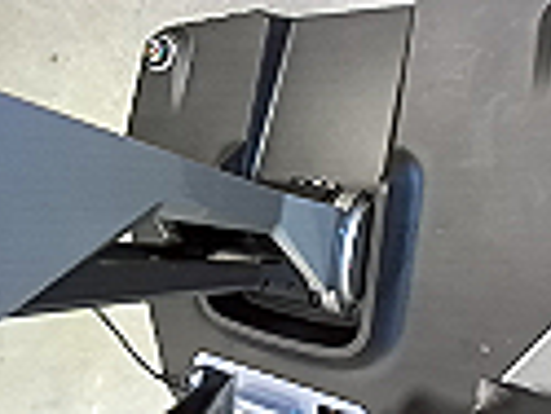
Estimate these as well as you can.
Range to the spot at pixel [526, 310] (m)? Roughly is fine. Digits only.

0.34

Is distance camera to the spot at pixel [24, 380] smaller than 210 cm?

Yes

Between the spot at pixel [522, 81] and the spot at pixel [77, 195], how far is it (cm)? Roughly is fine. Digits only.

39

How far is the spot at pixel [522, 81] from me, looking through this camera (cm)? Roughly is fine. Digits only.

37

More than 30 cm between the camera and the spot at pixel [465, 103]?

Yes

